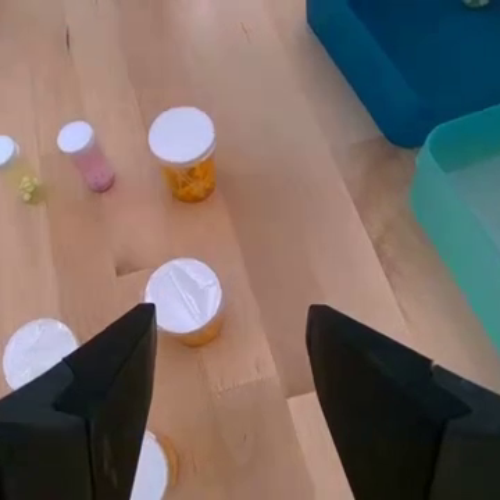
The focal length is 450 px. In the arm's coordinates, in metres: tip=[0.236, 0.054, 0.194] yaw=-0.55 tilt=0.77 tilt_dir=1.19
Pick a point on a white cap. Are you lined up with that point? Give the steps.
White cap: pixel (42, 342)
Spot straight below the gripper: (260, 400)
Offset right in the image ≈ -0.122 m
Offset up in the image ≈ 0.027 m
Image right, in the arm's axes = (cos(yaw), sin(yaw)) = (cos(-0.55), sin(-0.55)) = (0.853, -0.523)
Image up, in the arm's axes = (-sin(yaw), cos(yaw)) = (0.523, 0.853)
Move = offset right * image right + offset up * image up = -0.122 * (0.853, -0.523) + 0.027 * (0.523, 0.853) = (-0.090, 0.087) m
Goal = tip + move = (0.236, 0.054) + (-0.090, 0.087) = (0.146, 0.141) m
Length of the move = sqrt((-0.090)^2 + 0.087^2) = 0.125 m
Lined up (within 0.02 m)? 0.125 >= 0.02, so no
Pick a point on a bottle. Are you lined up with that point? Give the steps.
Bottle: pixel (75, 139)
Spot straight below the gripper: (260, 400)
Offset right in the image ≈ -0.118 m
Offset up in the image ≈ 0.169 m
Image right, in the arm's axes = (cos(yaw), sin(yaw)) = (cos(-0.55), sin(-0.55)) = (0.853, -0.523)
Image up, in the arm's axes = (-sin(yaw), cos(yaw)) = (0.523, 0.853)
Move = offset right * image right + offset up * image up = -0.118 * (0.853, -0.523) + 0.169 * (0.523, 0.853) = (-0.012, 0.206) m
Goal = tip + move = (0.236, 0.054) + (-0.012, 0.206) = (0.224, 0.260) m
Length of the move = sqrt((-0.012)^2 + 0.206^2) = 0.206 m
Lined up (within 0.02 m)? 0.206 >= 0.02, so no
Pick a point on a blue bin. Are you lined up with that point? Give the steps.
Blue bin: pixel (436, 57)
Spot straight below the gripper: (260, 400)
Offset right in the image ≈ 0.164 m
Offset up in the image ≈ 0.276 m
Image right, in the arm's axes = (cos(yaw), sin(yaw)) = (cos(-0.55), sin(-0.55)) = (0.853, -0.523)
Image up, in the arm's axes = (-sin(yaw), cos(yaw)) = (0.523, 0.853)
Move = offset right * image right + offset up * image up = 0.164 * (0.853, -0.523) + 0.276 * (0.523, 0.853) = (0.284, 0.150) m
Goal = tip + move = (0.236, 0.054) + (0.284, 0.150) = (0.520, 0.204) m
Length of the move = sqrt(0.284^2 + 0.150^2) = 0.321 m
Lined up (within 0.02 m)? 0.321 >= 0.02, so no
